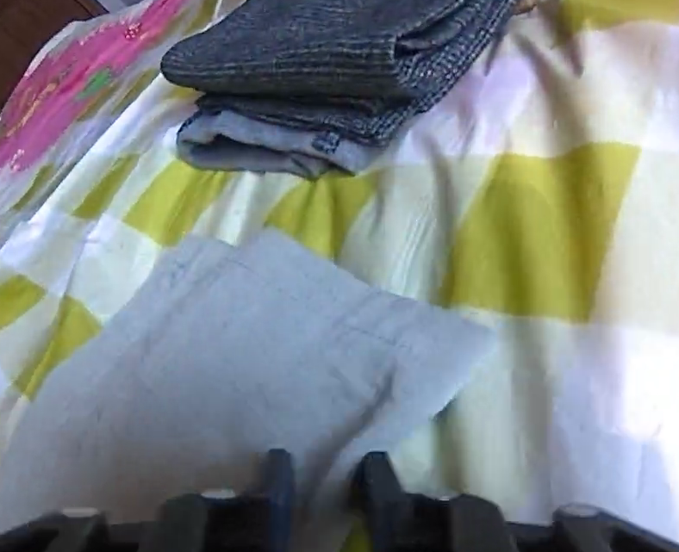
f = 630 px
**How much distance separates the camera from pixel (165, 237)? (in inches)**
13.3

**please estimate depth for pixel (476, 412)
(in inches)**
6.3

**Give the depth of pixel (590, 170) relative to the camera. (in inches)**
6.9

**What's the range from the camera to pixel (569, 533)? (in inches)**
3.1

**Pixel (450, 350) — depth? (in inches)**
6.5

